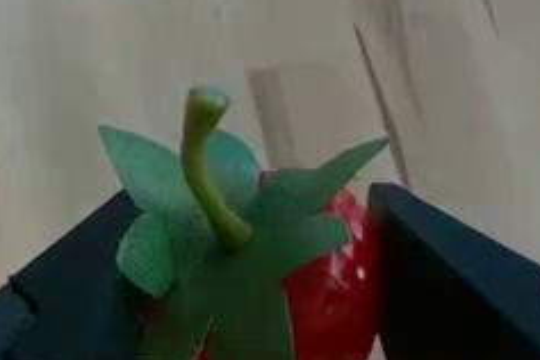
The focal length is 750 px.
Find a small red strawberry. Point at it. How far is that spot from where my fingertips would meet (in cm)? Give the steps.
Where the fingertips would meet: at (275, 228), depth ≈ 10.9 cm
Small red strawberry: at (249, 242), depth ≈ 8.7 cm
Ahead = object depth - fingertip depth = 8.7 - 10.9 = -2.2 cm
Right of the fingertips ≈ -0.5 cm
Down from the fingertips ≈ -0.2 cm
Total distance = √(ahead² + right² + down²) = √((-2.2)² + (-0.5)² + (-0.2)²) = 2.3 cm
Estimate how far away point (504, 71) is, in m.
0.273
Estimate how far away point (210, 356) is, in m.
0.082
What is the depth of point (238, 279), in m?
0.084
